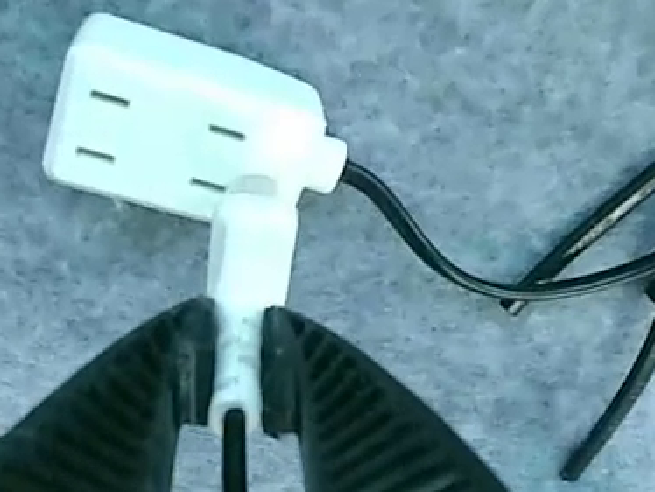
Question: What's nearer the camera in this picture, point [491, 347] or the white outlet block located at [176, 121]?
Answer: The white outlet block located at [176, 121].

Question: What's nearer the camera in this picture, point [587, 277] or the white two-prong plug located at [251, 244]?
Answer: The white two-prong plug located at [251, 244].

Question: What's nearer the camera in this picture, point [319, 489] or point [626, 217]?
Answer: Point [319, 489].

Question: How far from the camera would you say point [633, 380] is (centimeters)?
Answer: 19.3 cm.

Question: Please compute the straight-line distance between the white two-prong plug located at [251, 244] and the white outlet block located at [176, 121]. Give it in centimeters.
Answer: 2.8 cm.

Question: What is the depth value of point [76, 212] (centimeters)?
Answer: 16.9 cm.

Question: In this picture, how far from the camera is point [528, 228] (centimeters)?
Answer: 17.7 cm.

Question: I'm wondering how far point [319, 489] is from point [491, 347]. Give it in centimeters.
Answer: 10.7 cm.

